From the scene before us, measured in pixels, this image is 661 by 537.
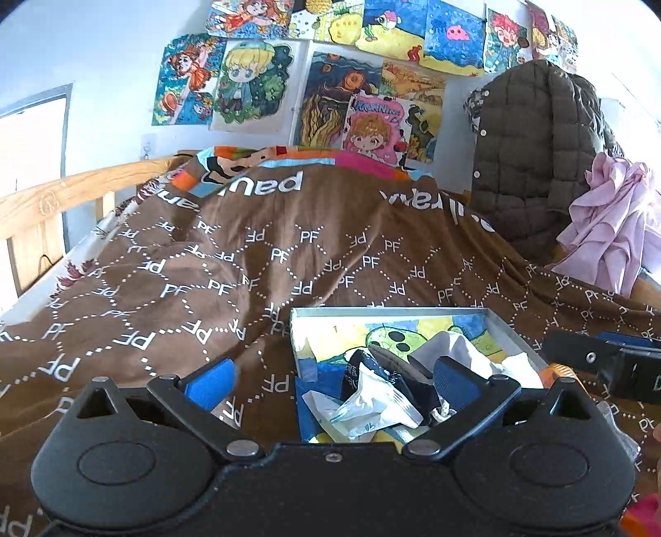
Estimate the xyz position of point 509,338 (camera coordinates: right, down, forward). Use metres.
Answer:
(0.293, 0.090, 0.452)

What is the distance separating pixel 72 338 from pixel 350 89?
109.2cm

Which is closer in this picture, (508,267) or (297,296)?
(297,296)

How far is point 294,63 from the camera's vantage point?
884 millimetres

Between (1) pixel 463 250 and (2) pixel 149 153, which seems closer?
(1) pixel 463 250

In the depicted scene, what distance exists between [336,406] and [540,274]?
0.517m

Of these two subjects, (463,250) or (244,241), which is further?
(463,250)

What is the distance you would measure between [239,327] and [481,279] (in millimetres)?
484

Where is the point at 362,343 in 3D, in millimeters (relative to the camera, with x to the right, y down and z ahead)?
(39, 82, 427)

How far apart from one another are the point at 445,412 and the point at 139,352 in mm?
272

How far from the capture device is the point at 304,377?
0.309m

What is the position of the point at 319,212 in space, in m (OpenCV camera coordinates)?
(-0.028, -0.145, 0.603)

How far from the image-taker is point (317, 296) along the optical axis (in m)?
0.487

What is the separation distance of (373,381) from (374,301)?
0.927ft

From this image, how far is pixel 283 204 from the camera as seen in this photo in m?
0.596

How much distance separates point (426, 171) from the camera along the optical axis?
43.32 inches

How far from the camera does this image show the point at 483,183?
0.832m

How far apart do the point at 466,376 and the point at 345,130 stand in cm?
105.9

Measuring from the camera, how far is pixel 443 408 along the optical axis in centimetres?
24.4

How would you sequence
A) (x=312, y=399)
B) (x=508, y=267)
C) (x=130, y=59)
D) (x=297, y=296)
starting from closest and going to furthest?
(x=312, y=399)
(x=297, y=296)
(x=508, y=267)
(x=130, y=59)

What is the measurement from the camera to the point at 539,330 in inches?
18.85

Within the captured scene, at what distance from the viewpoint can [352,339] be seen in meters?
0.433

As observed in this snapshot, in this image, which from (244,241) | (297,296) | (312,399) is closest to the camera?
(312,399)
